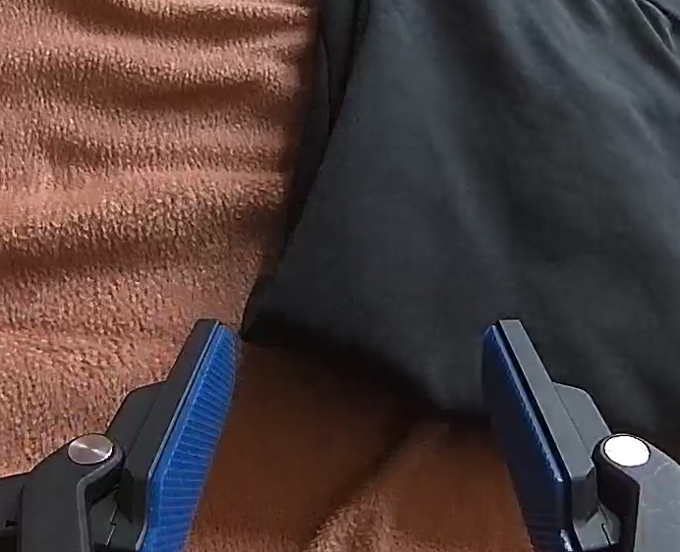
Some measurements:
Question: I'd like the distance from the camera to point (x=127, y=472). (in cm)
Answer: 7.8

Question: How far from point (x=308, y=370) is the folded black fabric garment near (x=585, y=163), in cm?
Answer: 12.8

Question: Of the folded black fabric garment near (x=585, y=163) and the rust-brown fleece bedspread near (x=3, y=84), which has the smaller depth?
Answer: rust-brown fleece bedspread

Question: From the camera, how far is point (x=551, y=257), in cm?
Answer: 18.7

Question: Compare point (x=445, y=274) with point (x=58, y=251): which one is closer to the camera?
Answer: point (x=58, y=251)

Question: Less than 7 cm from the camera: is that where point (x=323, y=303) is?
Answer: No

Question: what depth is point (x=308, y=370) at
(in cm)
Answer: 15.9

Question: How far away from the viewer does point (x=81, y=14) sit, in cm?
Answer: 16.9

